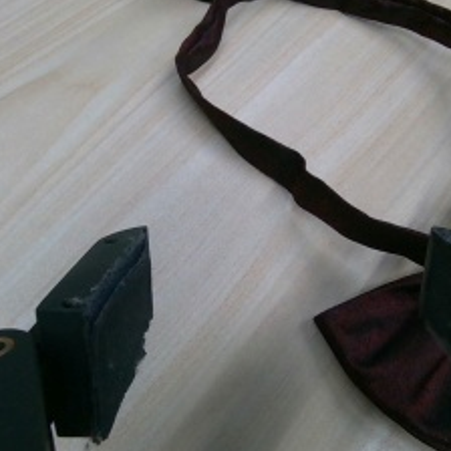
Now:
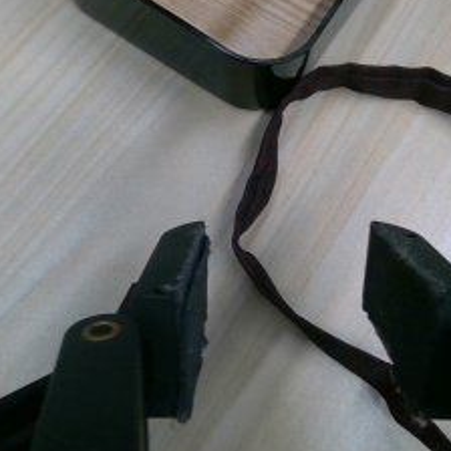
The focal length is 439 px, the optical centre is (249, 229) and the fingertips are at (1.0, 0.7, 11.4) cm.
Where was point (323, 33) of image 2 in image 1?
out of view
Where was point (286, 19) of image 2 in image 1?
out of view
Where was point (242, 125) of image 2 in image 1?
[197, 13]
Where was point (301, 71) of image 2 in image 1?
out of view
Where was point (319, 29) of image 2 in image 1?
out of view
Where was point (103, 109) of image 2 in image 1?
out of view
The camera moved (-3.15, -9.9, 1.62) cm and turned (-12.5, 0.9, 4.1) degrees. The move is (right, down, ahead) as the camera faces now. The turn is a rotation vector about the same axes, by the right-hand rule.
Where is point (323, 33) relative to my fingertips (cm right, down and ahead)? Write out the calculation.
Same point in image 1: out of view, so can't triangulate
Depth by eye ~ 13.0 cm
Right of the camera = (x - centre x) * depth / focal length = (323 - 249) * 13.0 / 439 = 2.2 cm
Down from the camera = (y - centre y) * depth / focal length = (33 - 229) * 13.0 / 439 = -5.8 cm
Offset = (right, down, depth) - fingertips = (2.2, -5.8, 13.0) - (1.0, 0.7, 11.4) = (1.2, -6.5, 1.6) cm
Is that point where the fingertips would close? no
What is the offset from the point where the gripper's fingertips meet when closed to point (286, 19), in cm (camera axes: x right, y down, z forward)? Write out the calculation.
Same point in image 1: out of view, so can't triangulate
Depth by eye ~ 15.3 cm
Right of the camera = (x - centre x) * depth / focal length = (286 - 249) * 15.3 / 439 = 1.3 cm
Down from the camera = (y - centre y) * depth / focal length = (19 - 229) * 15.3 / 439 = -7.3 cm
Offset = (right, down, depth) - fingertips = (1.3, -7.3, 15.3) - (1.0, 0.7, 11.4) = (0.3, -8.0, 3.9) cm
Is that point where the fingertips would close? no
